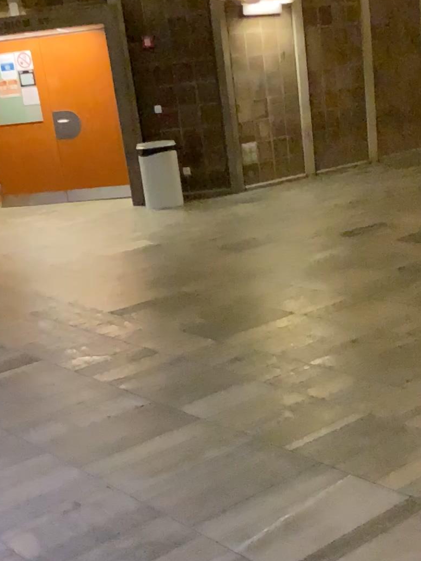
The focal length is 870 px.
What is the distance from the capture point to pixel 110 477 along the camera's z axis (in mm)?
3188

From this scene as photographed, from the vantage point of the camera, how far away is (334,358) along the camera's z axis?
164 inches

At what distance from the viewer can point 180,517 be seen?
281cm

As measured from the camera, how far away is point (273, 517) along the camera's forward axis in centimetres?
273

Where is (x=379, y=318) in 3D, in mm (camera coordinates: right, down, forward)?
(923, 204, 4683)

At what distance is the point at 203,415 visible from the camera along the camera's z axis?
366cm

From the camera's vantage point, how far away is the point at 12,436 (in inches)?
147

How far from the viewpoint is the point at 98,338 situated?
4998 millimetres

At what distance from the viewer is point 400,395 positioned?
3611 mm

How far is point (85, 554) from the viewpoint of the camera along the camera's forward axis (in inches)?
105
